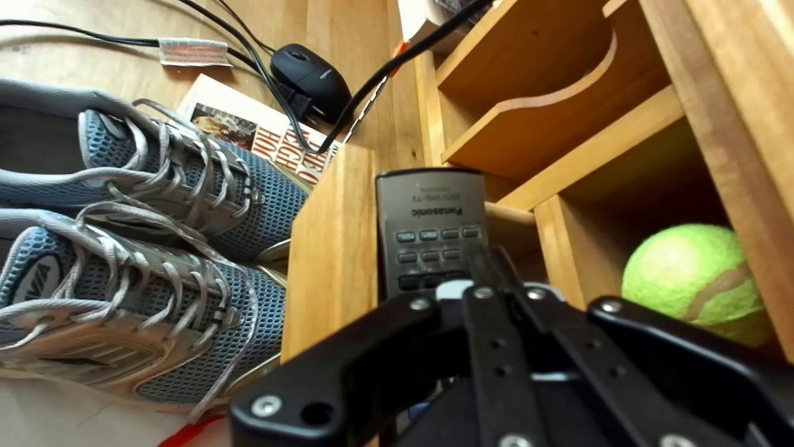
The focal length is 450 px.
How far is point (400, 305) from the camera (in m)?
0.12
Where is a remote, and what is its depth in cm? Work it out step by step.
Location: (432, 214)
Edge pixels: (378, 235), (487, 229)
Apparent span = √((487 − 378)² + (235 − 229)²) = 109 px
Actual span ≈ 4.1 cm
Depth = focal length × actual span / apparent span = 450 × 4.1 / 109 = 16.9 cm
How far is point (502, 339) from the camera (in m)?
0.10
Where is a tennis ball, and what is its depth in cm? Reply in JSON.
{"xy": [685, 275], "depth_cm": 18.9}
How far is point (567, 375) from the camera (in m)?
0.10
